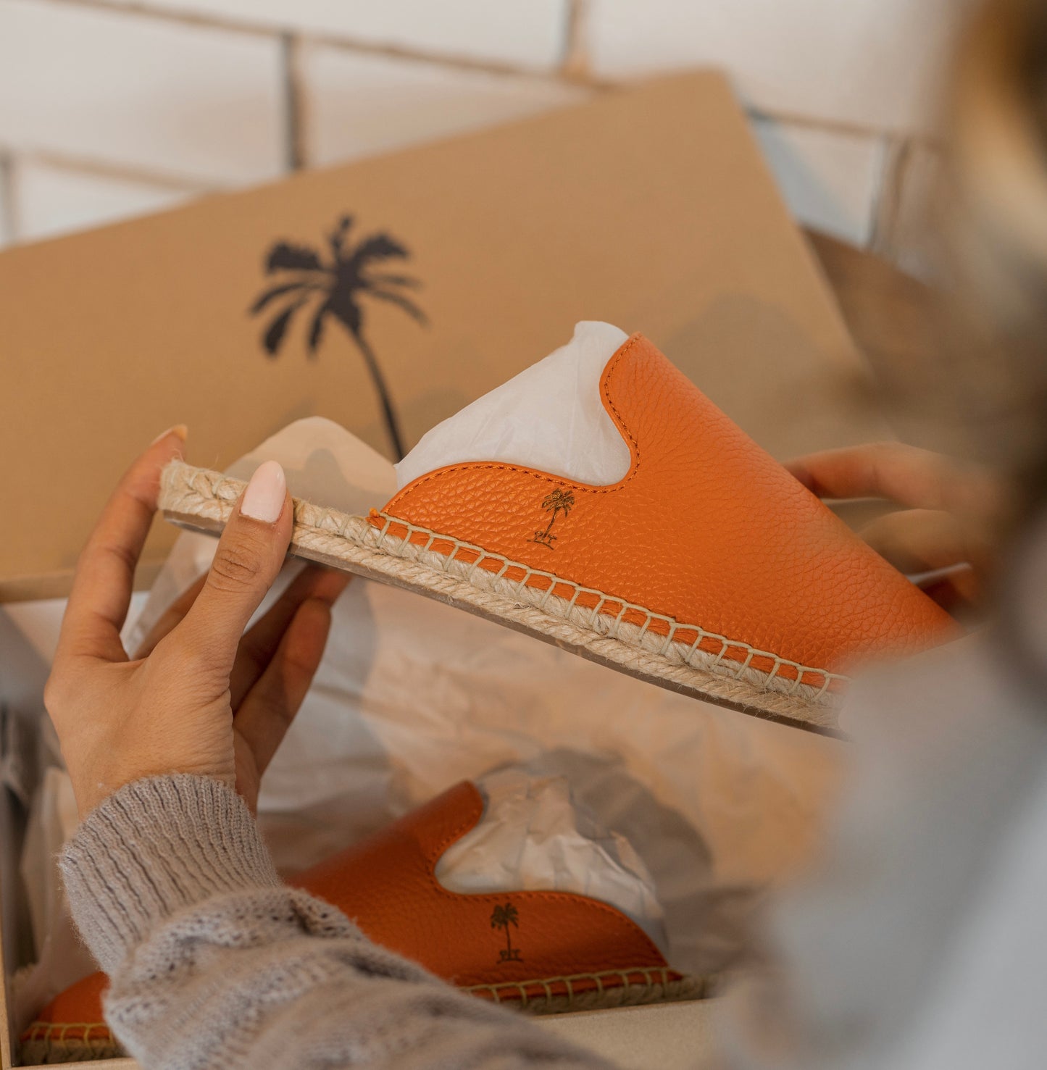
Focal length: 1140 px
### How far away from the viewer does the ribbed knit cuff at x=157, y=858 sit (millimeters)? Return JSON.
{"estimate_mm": 319}

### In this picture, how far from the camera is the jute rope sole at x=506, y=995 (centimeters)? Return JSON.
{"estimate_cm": 37.6}

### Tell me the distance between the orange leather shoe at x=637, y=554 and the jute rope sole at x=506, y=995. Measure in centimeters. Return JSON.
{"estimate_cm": 15.4}

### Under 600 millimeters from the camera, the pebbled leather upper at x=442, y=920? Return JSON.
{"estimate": true}

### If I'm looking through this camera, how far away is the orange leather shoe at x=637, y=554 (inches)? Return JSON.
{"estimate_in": 13.8}

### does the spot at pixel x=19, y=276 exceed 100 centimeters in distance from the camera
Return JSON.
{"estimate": false}

